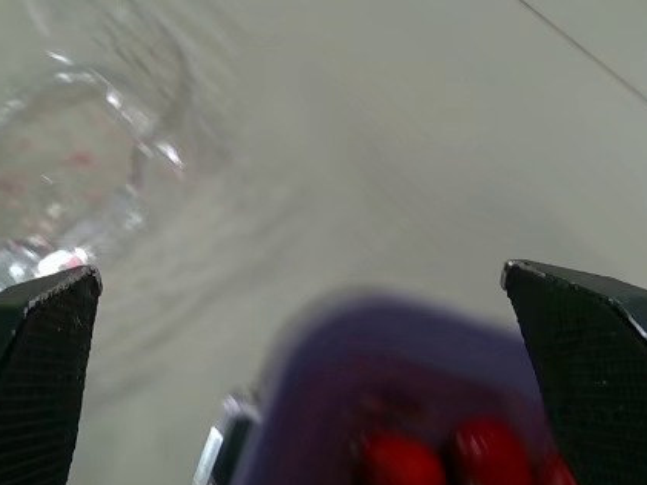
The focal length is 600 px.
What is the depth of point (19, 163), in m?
0.332
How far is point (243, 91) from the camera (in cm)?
33.6
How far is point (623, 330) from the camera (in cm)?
7.1
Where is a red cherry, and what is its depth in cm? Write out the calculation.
Position in the image: (489, 456)
Edges: (457, 472), (527, 455)
Size in pixels = sqrt((527 - 457)**2 + (472 - 455)**2) = 72 px
Actual size ~ 2.5 cm
Depth = focal length * actual size / size in pixels = 600 * 2.5 / 72 = 20.8 cm
